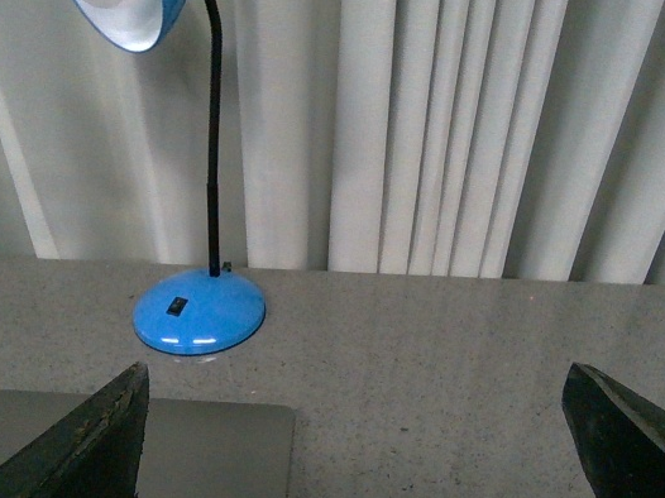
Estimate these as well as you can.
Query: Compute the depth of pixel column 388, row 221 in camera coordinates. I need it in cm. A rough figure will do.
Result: The depth of pixel column 388, row 221 is 59 cm.
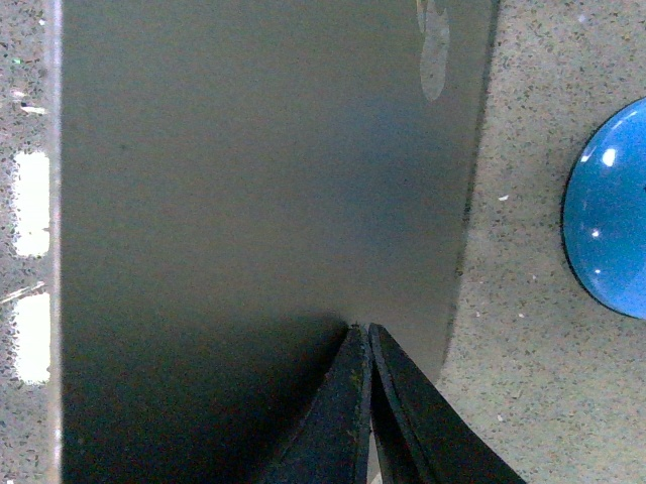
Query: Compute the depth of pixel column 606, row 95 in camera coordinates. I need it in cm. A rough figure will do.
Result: The depth of pixel column 606, row 95 is 23 cm.
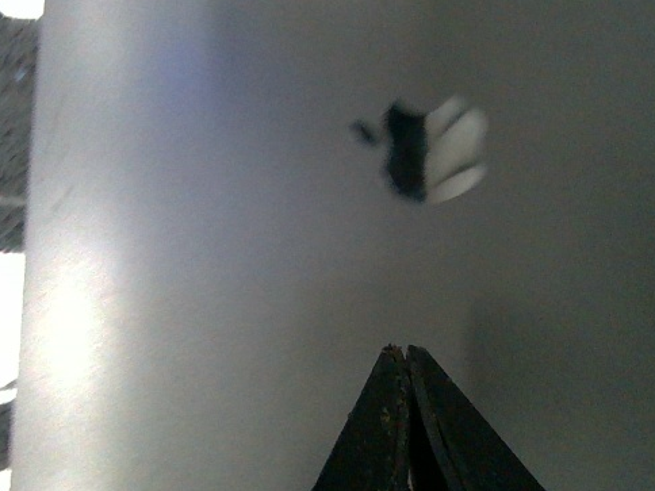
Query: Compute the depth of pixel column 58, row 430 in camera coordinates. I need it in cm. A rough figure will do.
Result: The depth of pixel column 58, row 430 is 14 cm.
